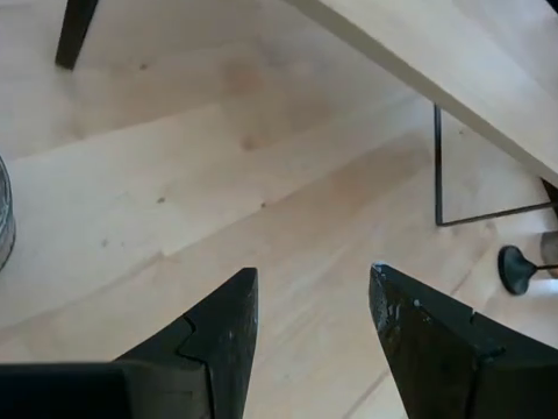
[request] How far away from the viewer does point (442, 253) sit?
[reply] 17.1 in.
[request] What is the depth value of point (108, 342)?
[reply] 8.8 in.
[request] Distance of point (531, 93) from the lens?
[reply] 11.9 in.
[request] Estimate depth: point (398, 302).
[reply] 3.4 in.
